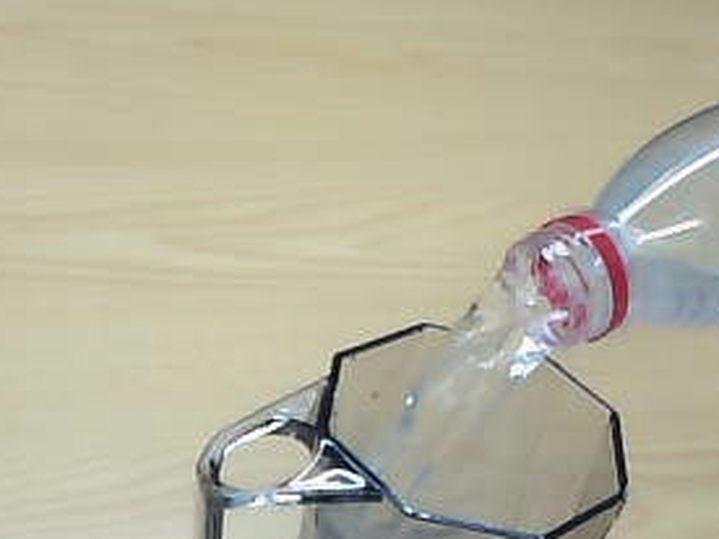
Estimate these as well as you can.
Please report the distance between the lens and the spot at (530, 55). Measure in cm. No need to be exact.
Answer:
77 cm
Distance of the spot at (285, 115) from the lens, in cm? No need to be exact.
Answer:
63 cm
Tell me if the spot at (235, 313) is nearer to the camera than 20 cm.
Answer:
nope
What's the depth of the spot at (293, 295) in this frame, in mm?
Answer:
495 mm
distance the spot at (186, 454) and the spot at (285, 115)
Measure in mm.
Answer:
264 mm
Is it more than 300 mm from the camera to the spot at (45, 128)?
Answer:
yep
